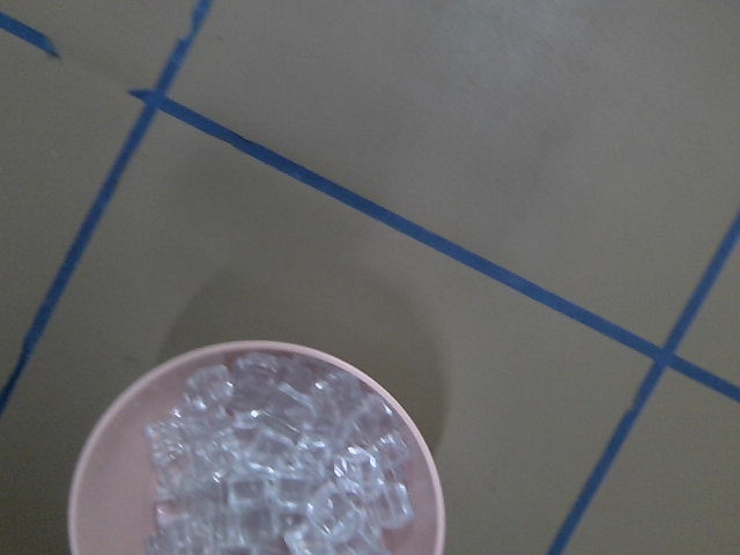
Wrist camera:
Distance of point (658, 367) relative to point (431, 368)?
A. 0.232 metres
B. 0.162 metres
B.
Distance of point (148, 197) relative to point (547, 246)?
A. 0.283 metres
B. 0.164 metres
A.
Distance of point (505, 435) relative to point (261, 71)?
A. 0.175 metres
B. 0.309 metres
B.
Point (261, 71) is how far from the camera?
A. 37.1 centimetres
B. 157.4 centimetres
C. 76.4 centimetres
A.
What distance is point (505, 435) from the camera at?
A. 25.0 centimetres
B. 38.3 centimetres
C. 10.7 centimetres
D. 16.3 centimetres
B.
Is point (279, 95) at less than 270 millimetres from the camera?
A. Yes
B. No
B.
